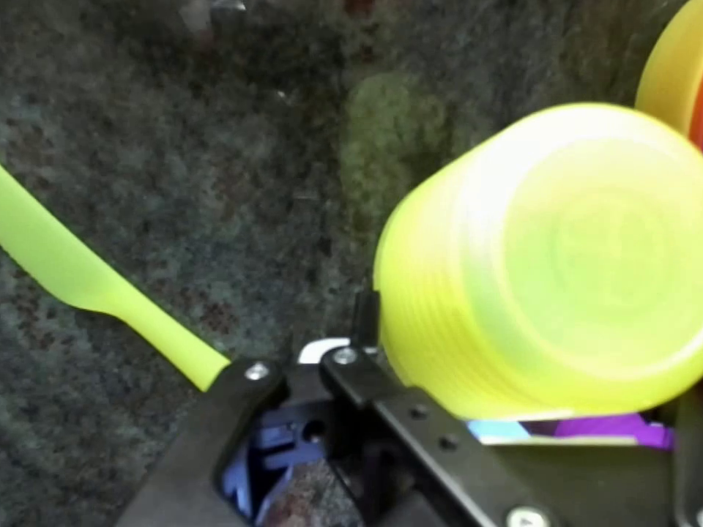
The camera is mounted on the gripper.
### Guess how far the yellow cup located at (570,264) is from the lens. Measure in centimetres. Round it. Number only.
11

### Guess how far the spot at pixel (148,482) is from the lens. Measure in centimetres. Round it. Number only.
9

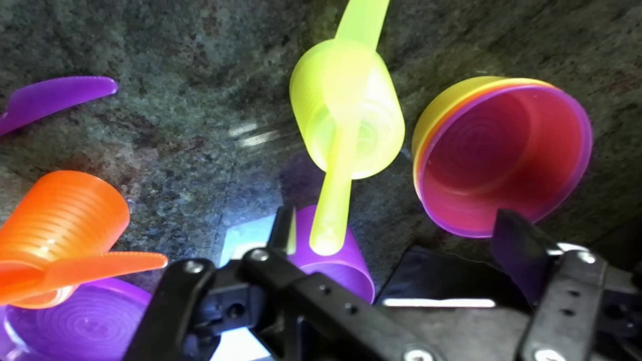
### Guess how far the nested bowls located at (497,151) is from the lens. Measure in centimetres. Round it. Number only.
30

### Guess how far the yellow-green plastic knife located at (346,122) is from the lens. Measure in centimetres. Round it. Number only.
20

